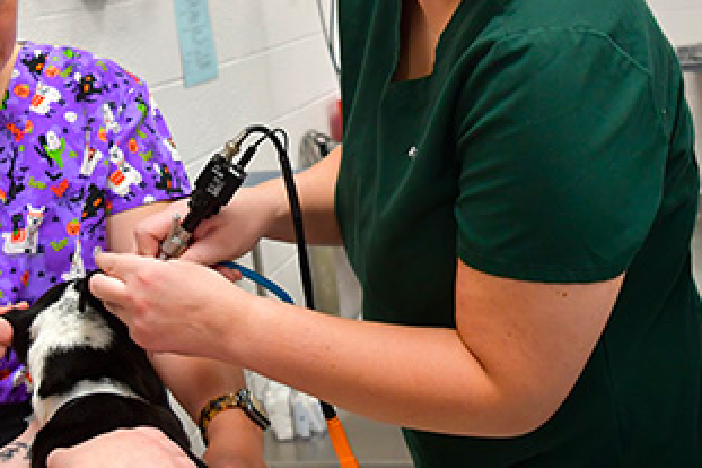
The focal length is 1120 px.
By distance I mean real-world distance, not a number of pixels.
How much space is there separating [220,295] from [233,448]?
10.7 inches

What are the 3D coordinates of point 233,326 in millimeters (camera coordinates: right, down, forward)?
(-120, 93, 1147)

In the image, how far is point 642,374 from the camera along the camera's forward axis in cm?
124

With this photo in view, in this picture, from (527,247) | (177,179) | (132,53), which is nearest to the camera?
(527,247)

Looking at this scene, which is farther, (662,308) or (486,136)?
(662,308)

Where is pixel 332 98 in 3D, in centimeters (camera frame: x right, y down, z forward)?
(-7, -50, 412)

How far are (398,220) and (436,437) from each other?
276mm

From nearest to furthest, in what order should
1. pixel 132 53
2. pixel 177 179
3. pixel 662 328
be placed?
pixel 662 328
pixel 177 179
pixel 132 53

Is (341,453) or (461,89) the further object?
(341,453)

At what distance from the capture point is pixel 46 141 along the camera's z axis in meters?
1.56

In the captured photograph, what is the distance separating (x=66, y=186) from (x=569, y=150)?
821 mm

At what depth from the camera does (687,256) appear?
125 centimetres

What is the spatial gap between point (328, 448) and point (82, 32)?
3.80ft

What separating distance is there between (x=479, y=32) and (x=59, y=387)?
27.1 inches

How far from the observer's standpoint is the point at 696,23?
532 centimetres

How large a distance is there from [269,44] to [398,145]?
232 cm

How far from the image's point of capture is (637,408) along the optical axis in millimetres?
1238

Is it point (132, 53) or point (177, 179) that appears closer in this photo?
point (177, 179)

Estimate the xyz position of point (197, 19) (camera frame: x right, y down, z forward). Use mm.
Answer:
(-421, -588, 3017)

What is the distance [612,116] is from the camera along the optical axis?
103 centimetres

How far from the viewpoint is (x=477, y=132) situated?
107 cm

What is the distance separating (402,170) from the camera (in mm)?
1278

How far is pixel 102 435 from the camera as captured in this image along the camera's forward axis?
1.19 meters
